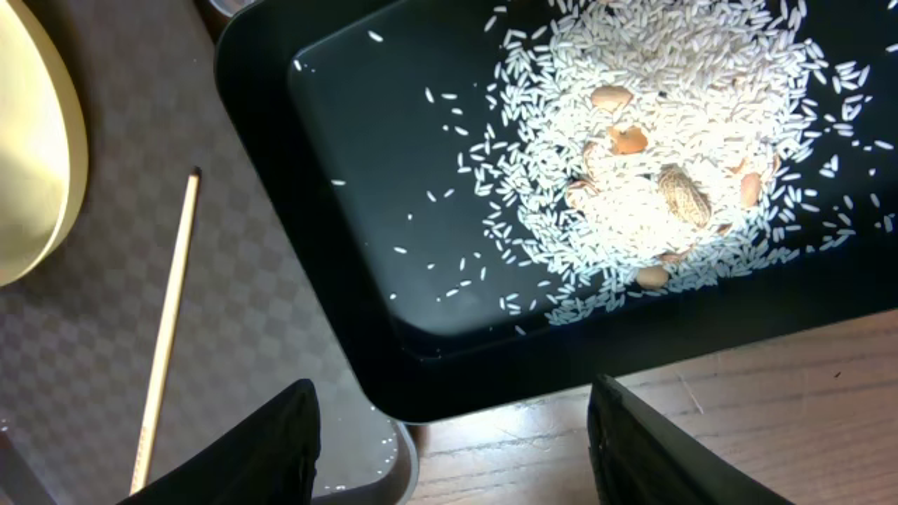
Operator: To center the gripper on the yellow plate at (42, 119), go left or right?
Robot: left
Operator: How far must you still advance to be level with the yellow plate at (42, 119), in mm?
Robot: 174
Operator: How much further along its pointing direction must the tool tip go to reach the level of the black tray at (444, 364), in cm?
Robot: 12.2
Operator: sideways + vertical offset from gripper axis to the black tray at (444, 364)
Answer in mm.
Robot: left 1, down 83
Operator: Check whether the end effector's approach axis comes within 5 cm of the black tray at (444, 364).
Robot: Nope.
